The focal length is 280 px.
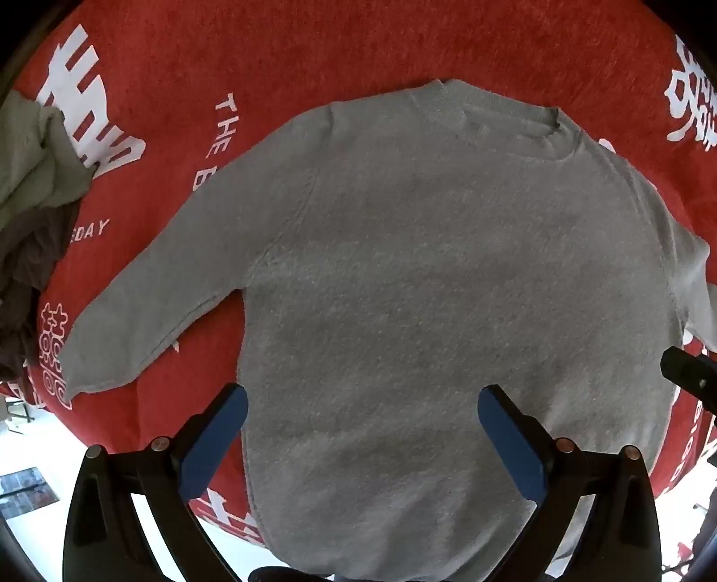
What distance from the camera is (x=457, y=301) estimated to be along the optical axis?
0.153 meters

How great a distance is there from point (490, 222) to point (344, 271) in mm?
96

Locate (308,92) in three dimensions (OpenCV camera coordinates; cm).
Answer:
(-4.8, -20.3, 20.5)

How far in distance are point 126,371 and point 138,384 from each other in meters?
0.023

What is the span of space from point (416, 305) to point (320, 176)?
110mm

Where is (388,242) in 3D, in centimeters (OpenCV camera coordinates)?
(1.8, -3.6, 16.1)

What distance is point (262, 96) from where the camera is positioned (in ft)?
0.691

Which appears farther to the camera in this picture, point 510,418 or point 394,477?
point 394,477

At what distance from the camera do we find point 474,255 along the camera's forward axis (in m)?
0.152

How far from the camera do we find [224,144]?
9.28 inches

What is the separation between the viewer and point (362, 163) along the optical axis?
0.577 feet

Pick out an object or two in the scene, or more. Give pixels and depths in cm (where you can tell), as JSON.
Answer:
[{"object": "grey sweater", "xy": [448, 287], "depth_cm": 15.3}, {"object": "red cloth", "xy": [269, 54]}]

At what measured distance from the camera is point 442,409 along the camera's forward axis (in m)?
0.150

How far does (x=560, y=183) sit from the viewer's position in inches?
6.03

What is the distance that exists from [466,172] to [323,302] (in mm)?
130

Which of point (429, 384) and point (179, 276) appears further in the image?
point (179, 276)

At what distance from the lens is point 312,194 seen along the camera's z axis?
17.4 centimetres

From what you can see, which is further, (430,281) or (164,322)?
(164,322)
